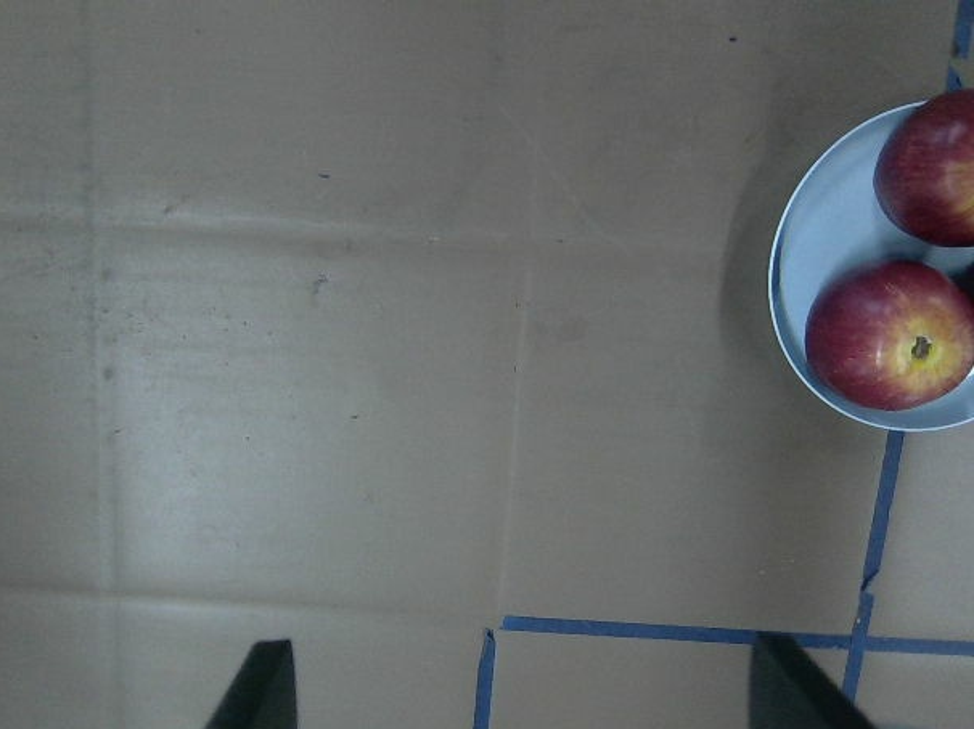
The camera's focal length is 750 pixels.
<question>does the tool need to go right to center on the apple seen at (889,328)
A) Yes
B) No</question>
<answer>A</answer>
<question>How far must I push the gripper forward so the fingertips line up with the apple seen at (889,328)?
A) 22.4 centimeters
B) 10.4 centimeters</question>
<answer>A</answer>
